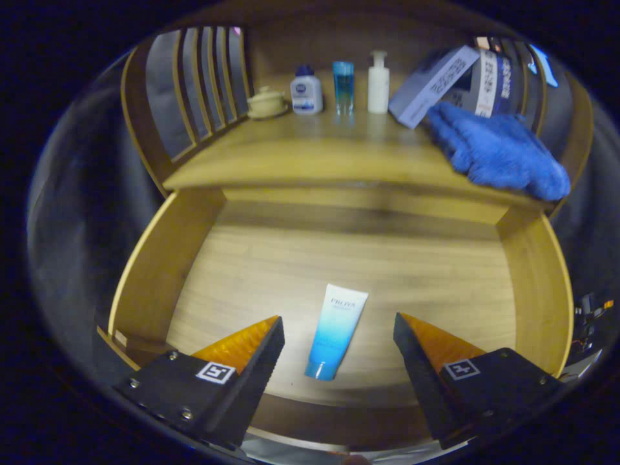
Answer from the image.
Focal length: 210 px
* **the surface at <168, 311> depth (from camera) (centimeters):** 23.7
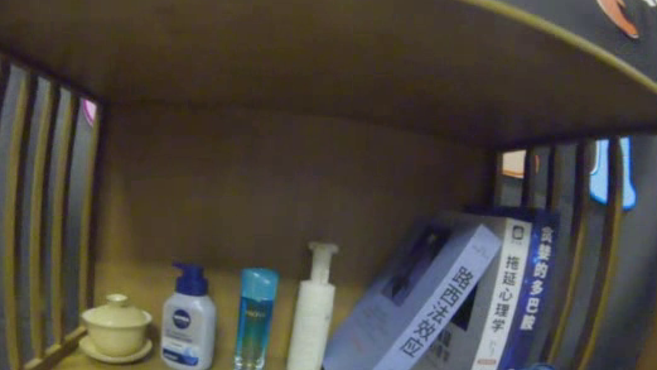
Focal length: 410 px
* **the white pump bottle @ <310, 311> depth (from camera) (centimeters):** 45.5
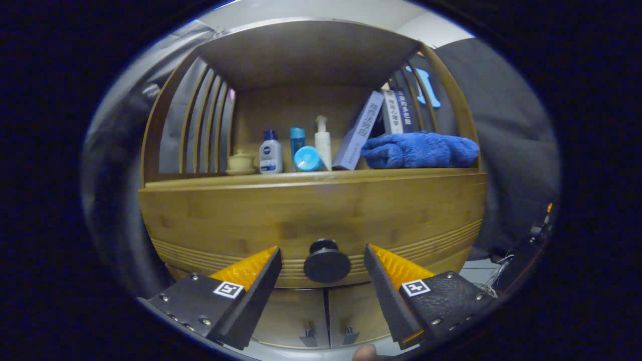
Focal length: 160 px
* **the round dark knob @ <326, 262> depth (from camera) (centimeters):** 11.6
